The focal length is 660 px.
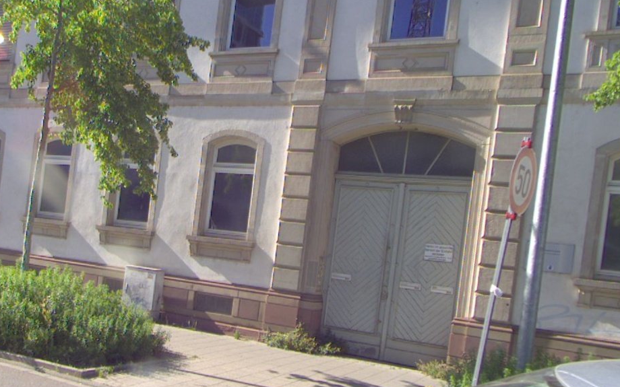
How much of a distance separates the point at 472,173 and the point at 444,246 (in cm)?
128

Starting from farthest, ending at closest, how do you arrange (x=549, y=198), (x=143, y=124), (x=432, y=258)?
(x=432, y=258) > (x=143, y=124) > (x=549, y=198)

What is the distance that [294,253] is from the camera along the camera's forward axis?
1251 centimetres

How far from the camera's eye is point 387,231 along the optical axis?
1250 centimetres

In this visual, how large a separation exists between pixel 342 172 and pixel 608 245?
14.8ft

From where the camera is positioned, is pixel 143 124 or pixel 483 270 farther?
pixel 483 270

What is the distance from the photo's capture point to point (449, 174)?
1226cm

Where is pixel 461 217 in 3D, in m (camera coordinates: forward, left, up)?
(12.05, -2.55, -0.42)

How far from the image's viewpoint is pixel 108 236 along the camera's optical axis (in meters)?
14.3

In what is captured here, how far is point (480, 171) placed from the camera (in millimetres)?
11609

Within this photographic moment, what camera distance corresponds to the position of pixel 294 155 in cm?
1277

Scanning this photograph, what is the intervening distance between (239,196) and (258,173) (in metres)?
0.70

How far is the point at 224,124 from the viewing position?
13.6 metres

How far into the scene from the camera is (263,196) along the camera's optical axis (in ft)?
42.7

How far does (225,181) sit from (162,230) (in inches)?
67.1

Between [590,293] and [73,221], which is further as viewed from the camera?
[73,221]

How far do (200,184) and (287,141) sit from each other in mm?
2011

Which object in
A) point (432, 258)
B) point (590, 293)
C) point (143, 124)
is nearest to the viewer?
point (143, 124)

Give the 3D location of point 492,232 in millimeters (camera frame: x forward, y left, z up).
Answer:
(11300, -2877, -635)

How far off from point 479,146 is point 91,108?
6.31 metres

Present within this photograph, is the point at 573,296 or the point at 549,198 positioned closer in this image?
the point at 549,198

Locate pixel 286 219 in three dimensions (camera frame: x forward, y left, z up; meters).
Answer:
(12.67, 0.48, -0.48)

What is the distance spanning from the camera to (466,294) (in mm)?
11397
